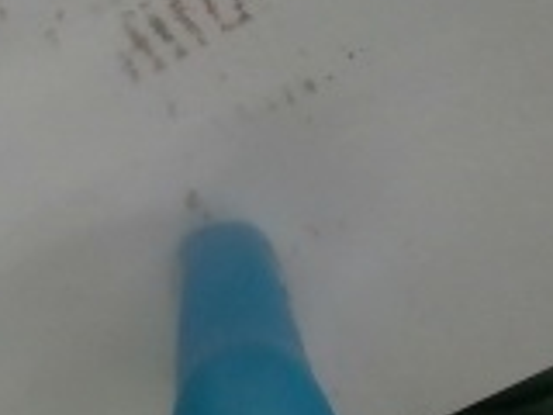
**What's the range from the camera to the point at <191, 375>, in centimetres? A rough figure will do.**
23 cm

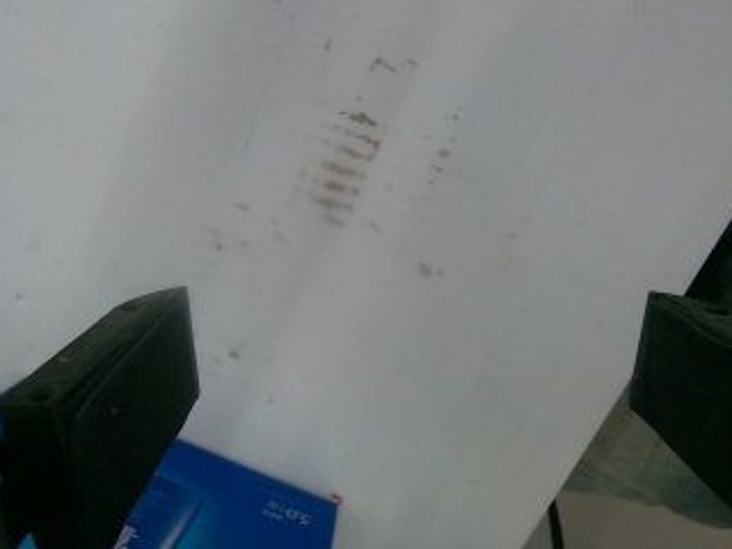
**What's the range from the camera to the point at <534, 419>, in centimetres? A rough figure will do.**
35 cm

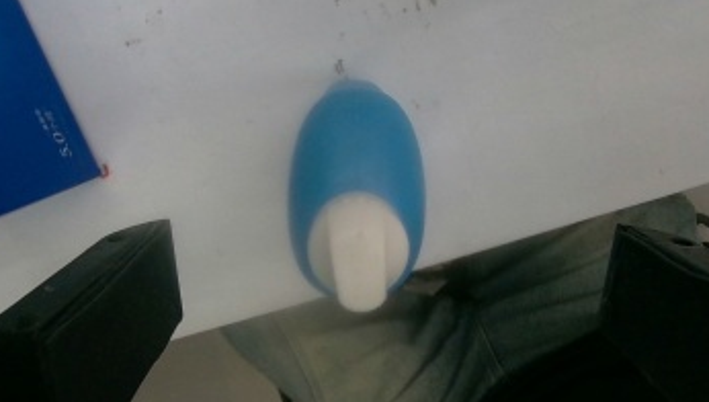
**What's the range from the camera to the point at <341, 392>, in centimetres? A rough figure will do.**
48 cm

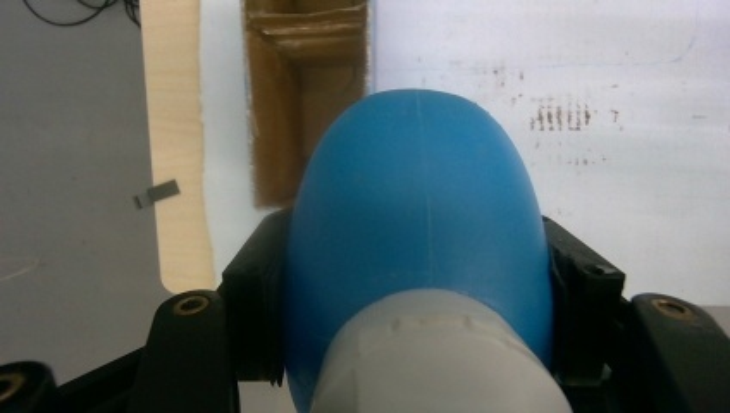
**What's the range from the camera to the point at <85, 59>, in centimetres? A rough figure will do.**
114 cm

